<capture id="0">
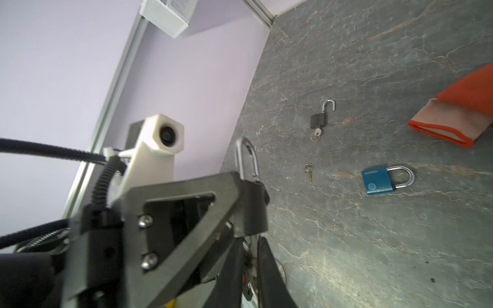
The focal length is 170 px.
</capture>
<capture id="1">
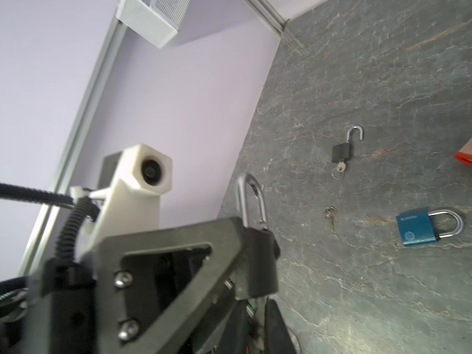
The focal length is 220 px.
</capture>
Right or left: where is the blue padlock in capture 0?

right

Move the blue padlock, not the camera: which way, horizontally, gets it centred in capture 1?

left

